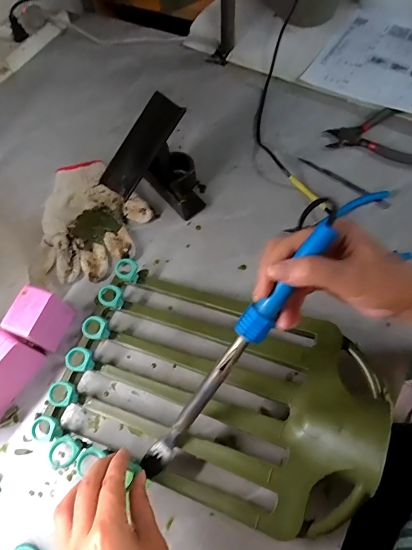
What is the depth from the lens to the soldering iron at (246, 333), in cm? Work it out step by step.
Edge pixels: (335, 217), (141, 468)
Actual size across the line of sight ≈ 27.5 cm
Size in the image = sqrt((335 - 141)^2 + (468 - 217)^2) = 317 px
Focal length ≈ 380 px
Distance = focal length * actual size / size in the image = 380 * 27.5 / 317 = 33.0 cm
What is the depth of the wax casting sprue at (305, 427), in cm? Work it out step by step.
Edge pixels: (82, 327), (382, 469)
Actual size across the line of sight ≈ 34.0 cm
Size in the image = sqrt((382 - 82)^2 + (469 - 327)^2) = 332 px
Distance = focal length * actual size / size in the image = 380 * 34.0 / 332 = 38.9 cm
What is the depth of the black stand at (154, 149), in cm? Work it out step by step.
Edge pixels: (185, 107), (125, 200)
Actual size across the line of sight ≈ 14.3 cm
Size in the image = sqrt((185 - 125)^2 + (200 - 107)^2) = 111 px
Distance = focal length * actual size / size in the image = 380 * 14.3 / 111 = 49.0 cm
